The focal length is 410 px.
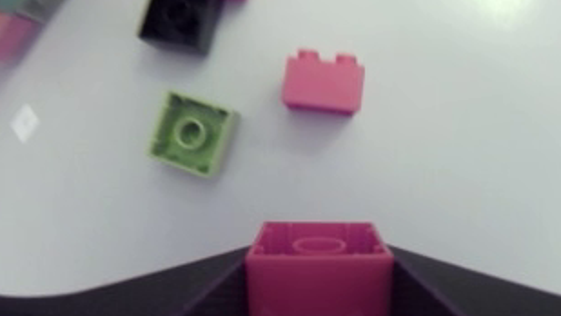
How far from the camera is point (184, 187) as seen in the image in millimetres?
200

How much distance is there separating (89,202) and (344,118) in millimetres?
140

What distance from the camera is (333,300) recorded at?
0.090 metres

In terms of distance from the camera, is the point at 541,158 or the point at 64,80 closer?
the point at 541,158

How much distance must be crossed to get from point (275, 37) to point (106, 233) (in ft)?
0.441

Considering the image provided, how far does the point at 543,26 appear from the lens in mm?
180

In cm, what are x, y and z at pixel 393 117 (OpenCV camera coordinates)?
(5.3, -1.9, 18.9)

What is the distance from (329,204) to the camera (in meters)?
0.193

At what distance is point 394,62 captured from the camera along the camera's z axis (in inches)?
7.44

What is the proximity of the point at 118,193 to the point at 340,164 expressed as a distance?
11.4cm

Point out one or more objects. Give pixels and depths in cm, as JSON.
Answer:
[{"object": "pink held brick", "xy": [320, 271], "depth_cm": 8.9}, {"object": "green brick", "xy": [195, 133], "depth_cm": 18.7}, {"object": "light pink brick", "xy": [322, 80], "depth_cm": 16.1}, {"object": "table", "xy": [552, 160], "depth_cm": 18.1}, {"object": "black brick", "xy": [178, 13], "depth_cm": 18.4}]

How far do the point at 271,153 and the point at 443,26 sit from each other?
0.350ft

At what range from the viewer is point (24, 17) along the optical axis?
18.4 centimetres

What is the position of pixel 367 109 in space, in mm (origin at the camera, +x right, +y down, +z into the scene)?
(41, -23, 191)

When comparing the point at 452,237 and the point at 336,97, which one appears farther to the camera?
the point at 452,237

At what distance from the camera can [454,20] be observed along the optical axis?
0.609ft

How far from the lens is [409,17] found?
0.617 feet

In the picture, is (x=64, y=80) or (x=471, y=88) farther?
(x=64, y=80)
